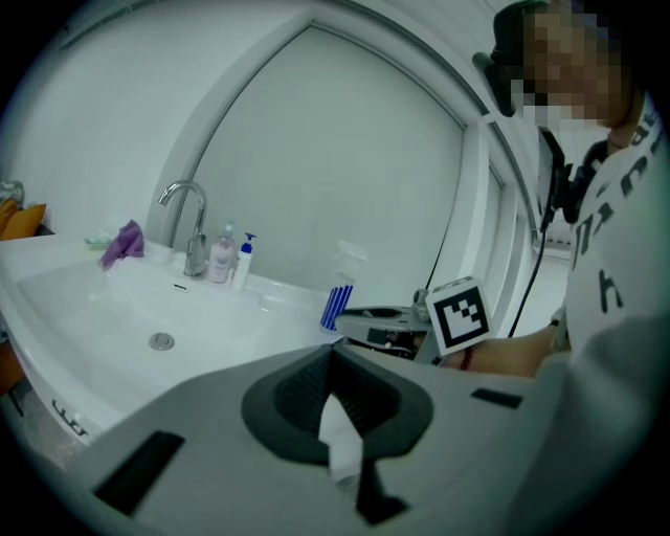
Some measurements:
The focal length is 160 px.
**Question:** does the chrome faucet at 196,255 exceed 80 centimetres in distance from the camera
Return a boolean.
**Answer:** False

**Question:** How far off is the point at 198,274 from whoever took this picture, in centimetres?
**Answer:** 39.5 centimetres

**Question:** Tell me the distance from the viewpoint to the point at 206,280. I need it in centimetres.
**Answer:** 40.2 centimetres

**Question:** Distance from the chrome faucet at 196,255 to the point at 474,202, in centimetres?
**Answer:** 153.9 centimetres

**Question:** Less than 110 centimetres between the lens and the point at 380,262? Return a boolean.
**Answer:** True

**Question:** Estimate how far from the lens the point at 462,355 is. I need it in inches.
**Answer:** 5.9 inches

